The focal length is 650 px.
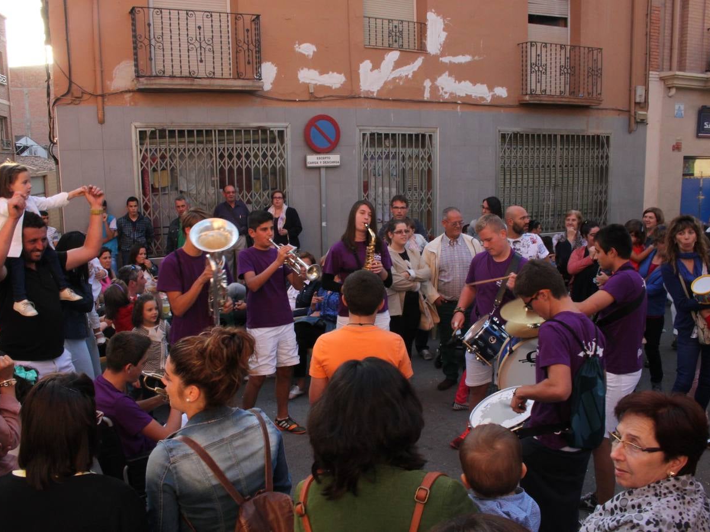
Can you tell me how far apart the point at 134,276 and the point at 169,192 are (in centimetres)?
344

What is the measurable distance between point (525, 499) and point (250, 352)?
122cm

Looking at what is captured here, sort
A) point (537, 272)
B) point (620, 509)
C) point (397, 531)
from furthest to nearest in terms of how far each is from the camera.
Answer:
point (537, 272) > point (620, 509) > point (397, 531)

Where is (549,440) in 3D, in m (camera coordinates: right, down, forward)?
(0.97, 0.87, 3.20)

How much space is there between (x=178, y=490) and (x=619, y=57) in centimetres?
1422

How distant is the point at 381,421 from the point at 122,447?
1810 mm

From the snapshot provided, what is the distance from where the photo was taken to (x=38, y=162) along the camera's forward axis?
34.0 meters

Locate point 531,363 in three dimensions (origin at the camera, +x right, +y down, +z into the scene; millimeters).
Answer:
(1190, 660, 4353)

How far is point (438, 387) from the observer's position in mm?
6450

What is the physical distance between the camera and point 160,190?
10099mm

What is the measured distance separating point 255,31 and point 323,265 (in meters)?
6.07

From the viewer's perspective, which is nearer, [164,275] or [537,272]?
[537,272]

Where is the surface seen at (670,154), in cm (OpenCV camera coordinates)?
(739, -262, 1516)

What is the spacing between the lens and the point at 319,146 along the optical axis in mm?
10867

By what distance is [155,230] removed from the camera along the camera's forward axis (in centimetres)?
1005

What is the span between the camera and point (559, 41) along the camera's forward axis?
1338cm

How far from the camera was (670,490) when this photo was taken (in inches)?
83.5

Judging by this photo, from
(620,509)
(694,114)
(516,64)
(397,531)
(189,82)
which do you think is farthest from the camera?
(694,114)

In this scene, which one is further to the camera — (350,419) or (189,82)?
(189,82)

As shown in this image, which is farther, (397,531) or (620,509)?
(620,509)

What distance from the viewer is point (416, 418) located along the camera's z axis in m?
1.98

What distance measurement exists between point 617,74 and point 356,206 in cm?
1048

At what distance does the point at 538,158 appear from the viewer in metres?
13.2
